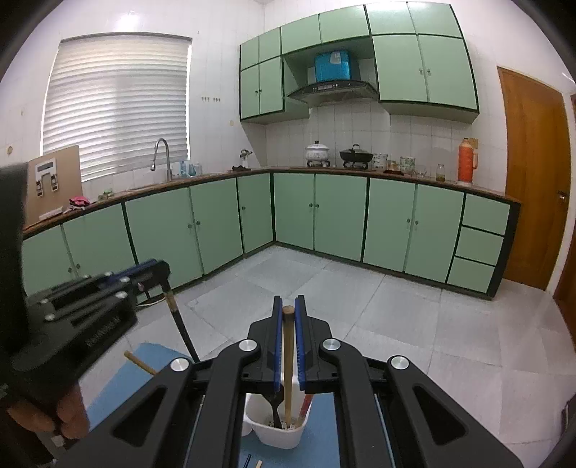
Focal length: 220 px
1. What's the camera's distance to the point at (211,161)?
About 2.07 metres.
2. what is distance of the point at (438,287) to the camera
About 1.41 metres.
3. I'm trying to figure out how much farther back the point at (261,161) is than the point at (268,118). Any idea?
About 0.46 metres.
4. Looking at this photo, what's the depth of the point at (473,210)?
About 1.08 metres.
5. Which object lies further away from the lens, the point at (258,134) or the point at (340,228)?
The point at (258,134).
